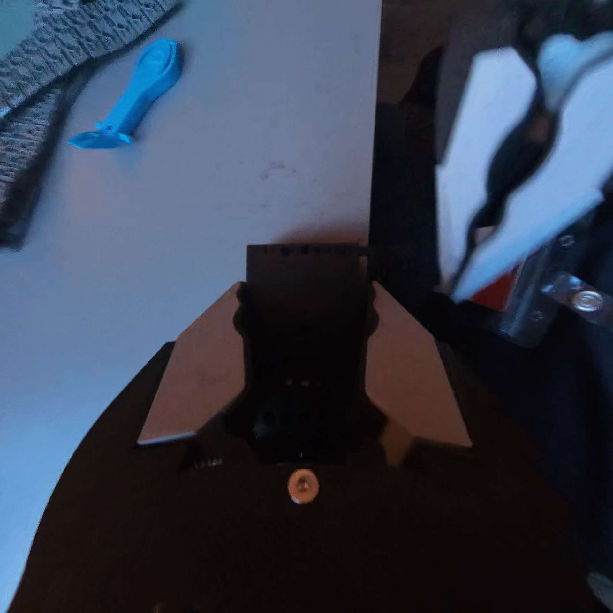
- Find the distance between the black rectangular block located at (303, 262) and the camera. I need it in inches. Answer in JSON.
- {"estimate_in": 5.0}
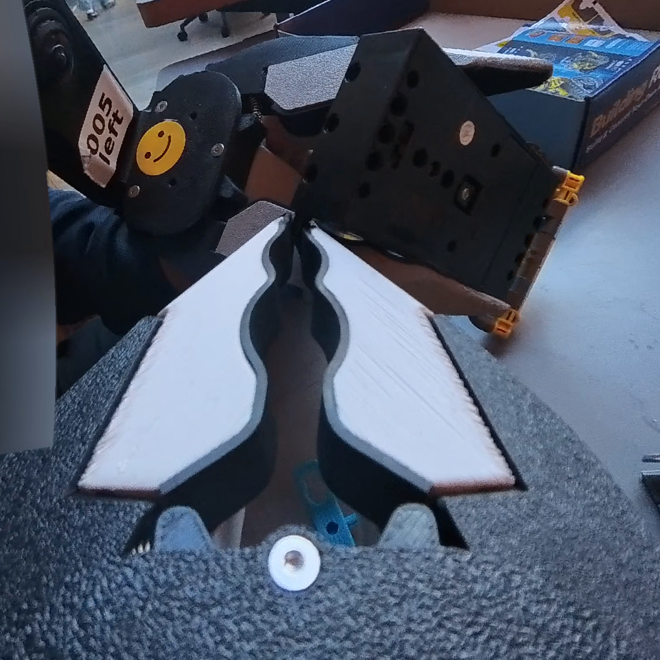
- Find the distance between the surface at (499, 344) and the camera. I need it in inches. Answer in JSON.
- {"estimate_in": 9.4}
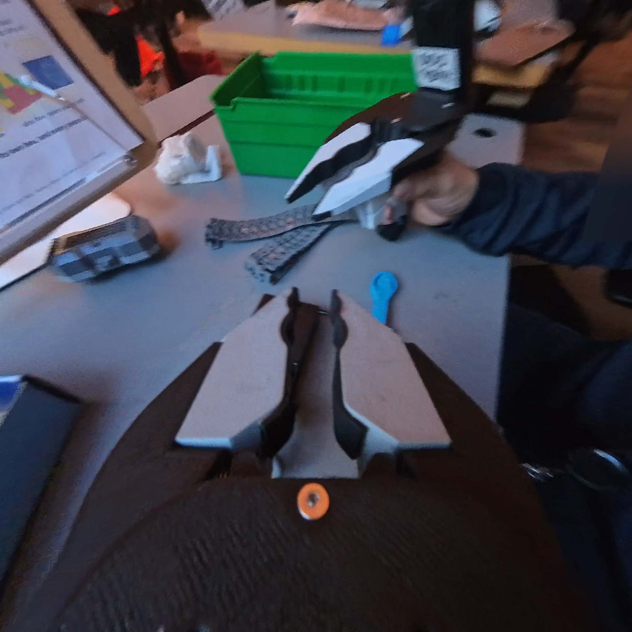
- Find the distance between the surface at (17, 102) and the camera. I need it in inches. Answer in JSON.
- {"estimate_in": 9.7}
